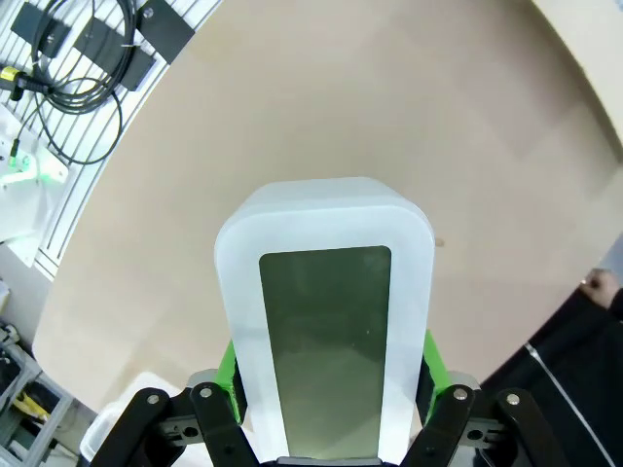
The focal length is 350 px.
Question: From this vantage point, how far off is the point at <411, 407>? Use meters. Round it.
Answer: 0.12 m, roughly.

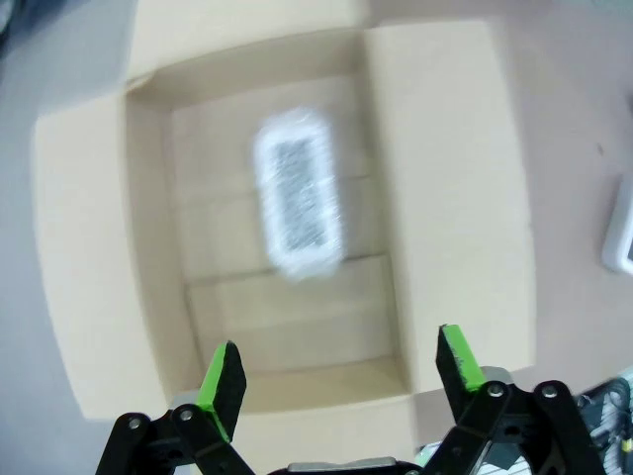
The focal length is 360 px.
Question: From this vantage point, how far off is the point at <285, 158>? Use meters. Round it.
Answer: 0.35 m, roughly.

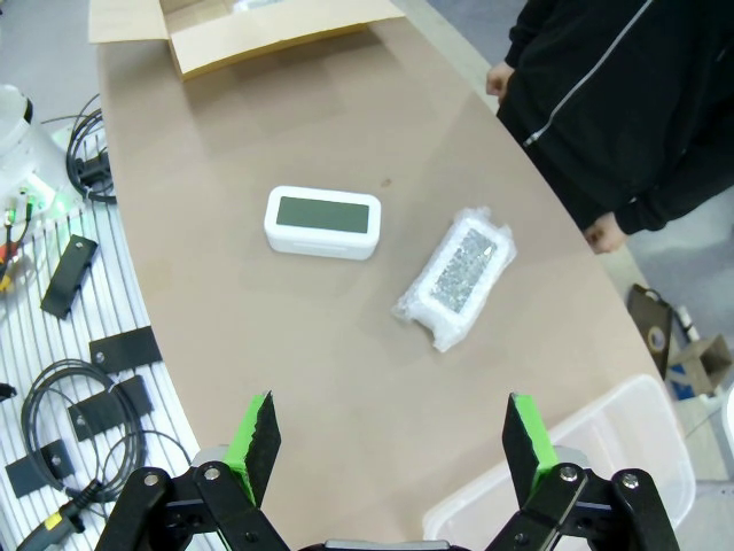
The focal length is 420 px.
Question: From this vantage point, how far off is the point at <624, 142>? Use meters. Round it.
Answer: 0.53 m, roughly.

